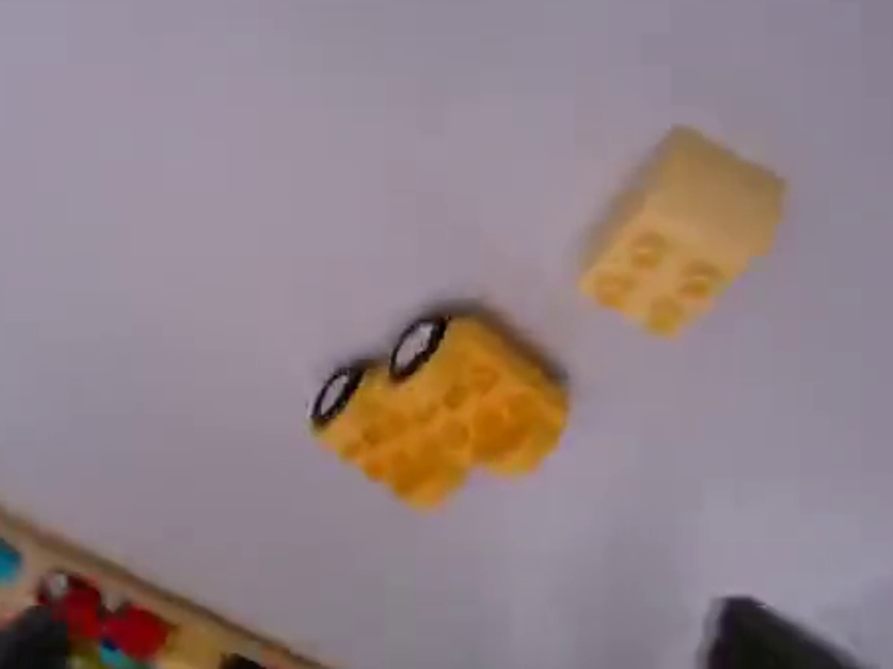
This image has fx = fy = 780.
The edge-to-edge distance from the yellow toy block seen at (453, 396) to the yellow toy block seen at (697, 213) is 0.042 metres.
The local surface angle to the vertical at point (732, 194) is 32°.
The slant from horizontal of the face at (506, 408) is 22°.
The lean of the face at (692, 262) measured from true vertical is 87°.
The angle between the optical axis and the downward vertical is 47°.
